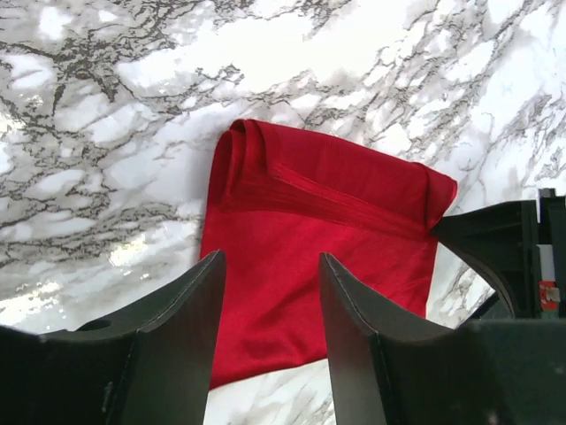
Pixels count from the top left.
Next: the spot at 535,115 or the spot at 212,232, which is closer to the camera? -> The spot at 212,232, I think.
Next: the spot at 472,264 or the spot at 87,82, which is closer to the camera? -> The spot at 87,82, I think.
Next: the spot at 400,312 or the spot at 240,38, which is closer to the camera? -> The spot at 400,312, I think.
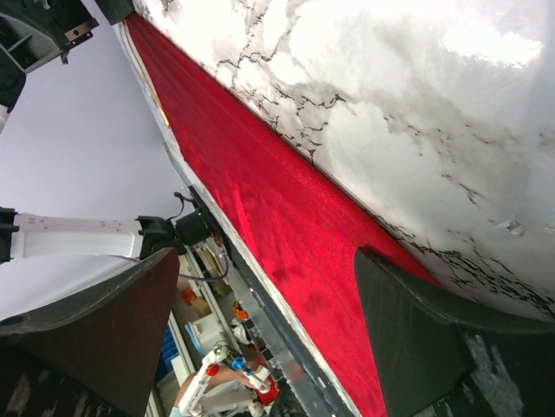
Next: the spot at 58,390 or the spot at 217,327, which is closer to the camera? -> The spot at 58,390, I think.
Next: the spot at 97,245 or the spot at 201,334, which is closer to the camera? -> The spot at 97,245, I think.
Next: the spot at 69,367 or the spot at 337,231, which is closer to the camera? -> The spot at 69,367, I think.
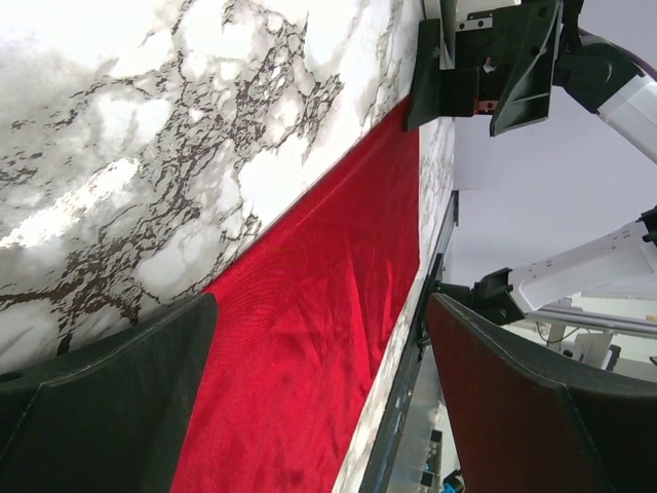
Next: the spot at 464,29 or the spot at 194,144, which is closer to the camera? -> The spot at 194,144, I think.
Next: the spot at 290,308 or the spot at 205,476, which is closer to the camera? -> The spot at 205,476, I think.
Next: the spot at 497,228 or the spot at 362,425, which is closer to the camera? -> The spot at 362,425, I think.
